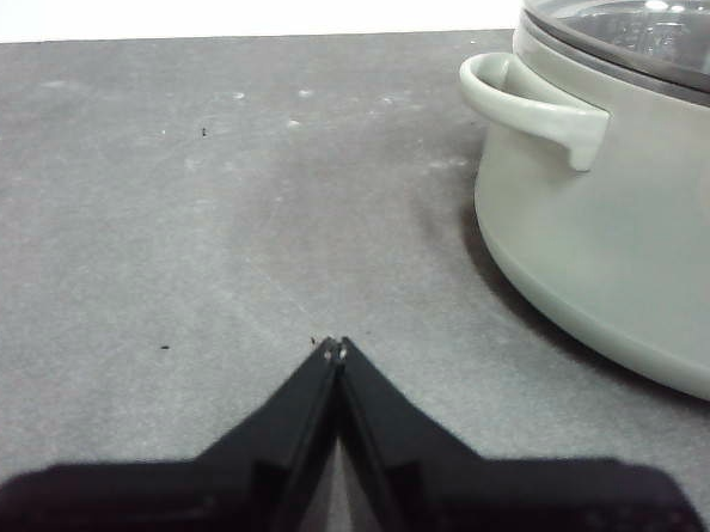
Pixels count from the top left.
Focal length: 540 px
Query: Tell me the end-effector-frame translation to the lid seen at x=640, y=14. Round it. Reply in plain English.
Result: In the gripper's own frame, the offset from the fingertips to the lid seen at x=640, y=14 is 18 centimeters to the right, 9 centimeters up and 24 centimeters forward.
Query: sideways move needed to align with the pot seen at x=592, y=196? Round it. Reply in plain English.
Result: To be in line with the pot seen at x=592, y=196, the fingertips should slide 10 centimeters to the right.
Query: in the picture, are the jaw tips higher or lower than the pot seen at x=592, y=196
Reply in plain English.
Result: In the picture, the jaw tips appear lower than the pot seen at x=592, y=196.
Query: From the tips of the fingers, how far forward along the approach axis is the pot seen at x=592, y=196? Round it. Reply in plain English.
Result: Counting only the direction the gripper points, the pot seen at x=592, y=196 is ahead of the jaw tips by 9 centimeters.
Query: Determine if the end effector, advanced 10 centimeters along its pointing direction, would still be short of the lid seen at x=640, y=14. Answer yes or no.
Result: yes
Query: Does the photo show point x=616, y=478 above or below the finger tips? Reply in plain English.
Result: In the photo, point x=616, y=478 is below the finger tips.
